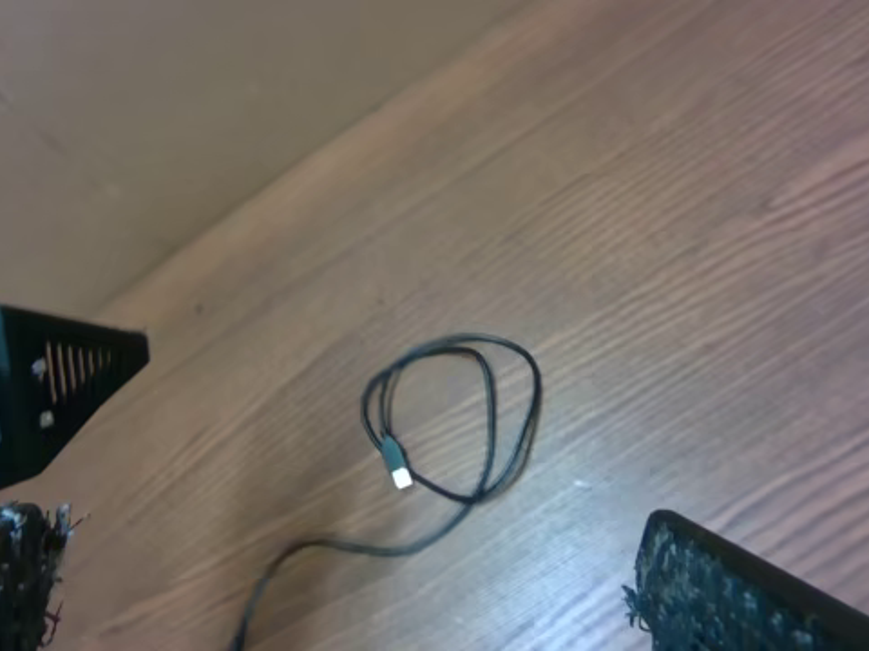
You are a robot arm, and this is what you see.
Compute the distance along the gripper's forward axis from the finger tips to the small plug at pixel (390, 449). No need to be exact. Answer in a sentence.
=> Along the tool axis, the small plug at pixel (390, 449) sits beyond the tool tip by 0.32 meters.
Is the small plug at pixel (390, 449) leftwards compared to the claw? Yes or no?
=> No.
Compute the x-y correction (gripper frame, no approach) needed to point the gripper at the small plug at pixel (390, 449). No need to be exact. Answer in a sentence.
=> The sideways and vertical offset from the gripper's axis to the small plug at pixel (390, 449) is 0.03 meters to the right and 0.22 meters down.
